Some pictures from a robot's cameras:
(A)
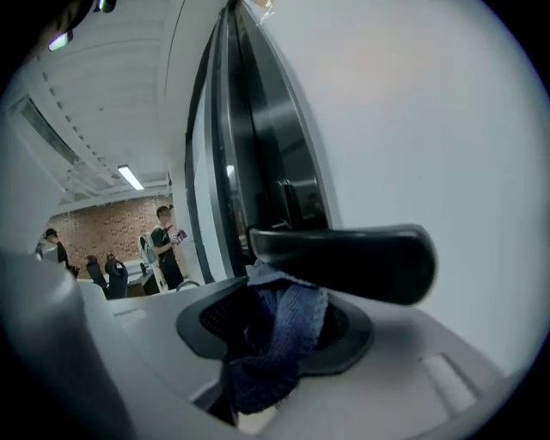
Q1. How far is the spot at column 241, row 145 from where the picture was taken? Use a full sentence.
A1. The distance between the lens and the spot at column 241, row 145 is 14.8 centimetres.

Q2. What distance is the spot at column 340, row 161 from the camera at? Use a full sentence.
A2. The camera is separated from the spot at column 340, row 161 by 9.4 centimetres.

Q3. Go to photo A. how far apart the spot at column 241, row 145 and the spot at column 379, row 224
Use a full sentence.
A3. The real-world distance between the spot at column 241, row 145 and the spot at column 379, row 224 is approximately 16.6 centimetres.

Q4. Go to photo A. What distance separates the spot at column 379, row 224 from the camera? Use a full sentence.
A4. The spot at column 379, row 224 sits 8.0 centimetres from the camera.

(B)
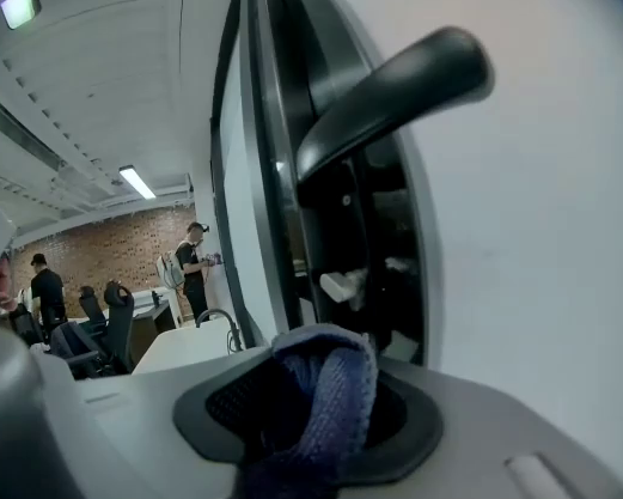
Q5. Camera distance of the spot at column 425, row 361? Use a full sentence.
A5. The depth at the spot at column 425, row 361 is 10.6 centimetres.

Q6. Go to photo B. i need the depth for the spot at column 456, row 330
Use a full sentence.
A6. The estimated depth of the spot at column 456, row 330 from the camera is 9.0 centimetres.

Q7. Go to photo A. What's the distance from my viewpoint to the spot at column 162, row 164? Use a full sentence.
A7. Looking through the camera, the spot at column 162, row 164 is about 231.4 centimetres away.

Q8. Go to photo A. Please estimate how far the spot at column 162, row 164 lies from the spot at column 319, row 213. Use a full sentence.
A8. The vector from the spot at column 162, row 164 to the spot at column 319, row 213 has a length of 361.4 centimetres.

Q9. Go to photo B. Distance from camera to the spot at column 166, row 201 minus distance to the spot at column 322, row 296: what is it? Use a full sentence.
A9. The front-to-back separation from the spot at column 322, row 296 back to the spot at column 166, row 201 is 298.8 centimetres.

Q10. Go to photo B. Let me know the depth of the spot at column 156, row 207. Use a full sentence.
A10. Relative to the camera, the spot at column 156, row 207 sits at a depth of 308.7 centimetres.

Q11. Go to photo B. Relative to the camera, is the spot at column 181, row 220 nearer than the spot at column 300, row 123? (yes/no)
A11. no

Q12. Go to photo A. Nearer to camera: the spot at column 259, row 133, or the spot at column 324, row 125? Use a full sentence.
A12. Checking the spot at column 259, row 133 against the spot at column 324, row 125, the one with less depth is the spot at column 324, row 125.

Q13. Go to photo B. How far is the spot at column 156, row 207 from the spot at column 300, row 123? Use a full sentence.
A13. From the spot at column 156, row 207 to the spot at column 300, row 123 it is 448.5 centimetres.

